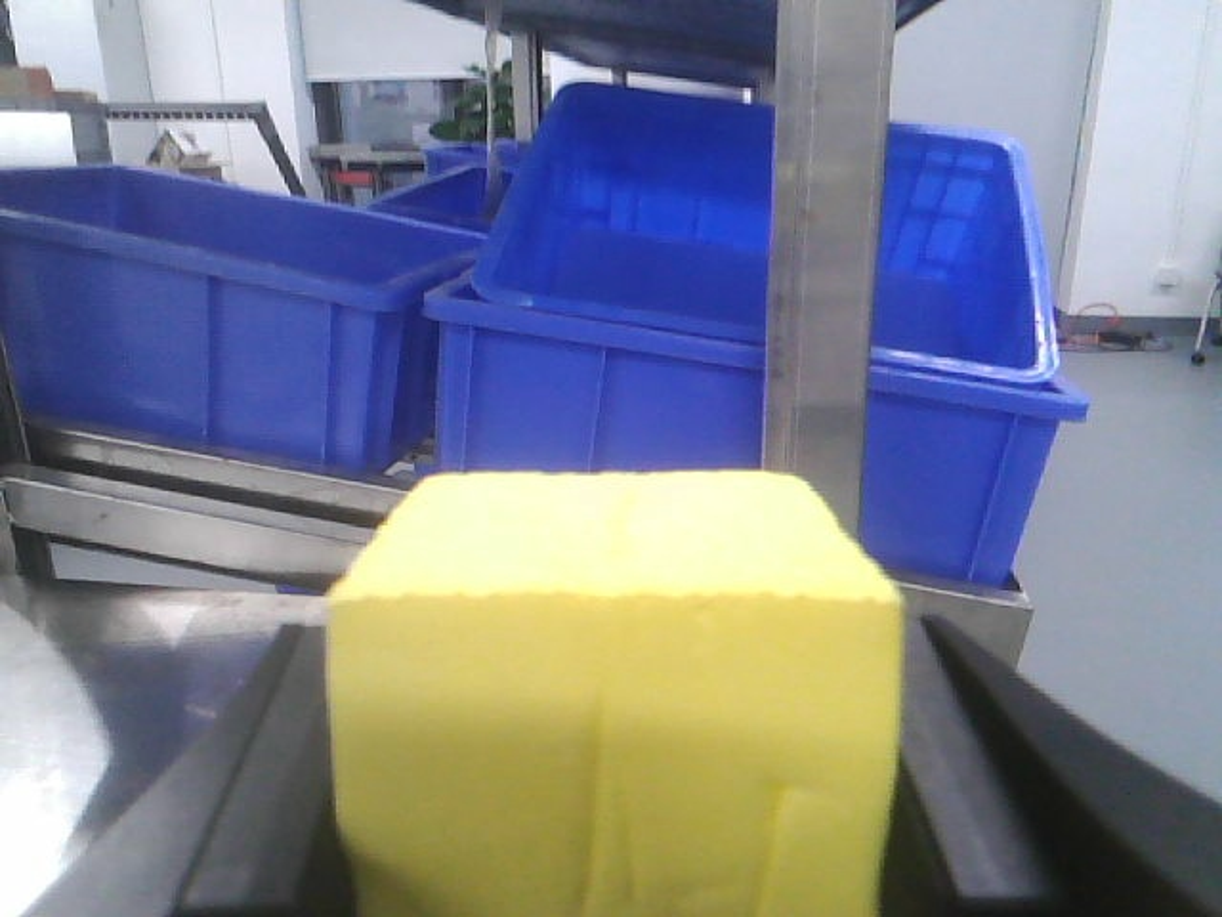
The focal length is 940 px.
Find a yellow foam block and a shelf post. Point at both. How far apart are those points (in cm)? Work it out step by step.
Yellow foam block: at (613, 746), depth ≈ 7.9 cm
Shelf post: at (831, 230), depth ≈ 53.3 cm
Difference in the image plane ≈ 18.7 cm
Depth difference = 53.3 − 7.9 = 45.4 cm
Distance = √(difference in the image plane² + depth difference²) = √(18.7² + 45.4²) = 49.1 cm
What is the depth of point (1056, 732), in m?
0.084
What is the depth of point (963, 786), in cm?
8.3
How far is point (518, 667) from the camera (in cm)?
7.7
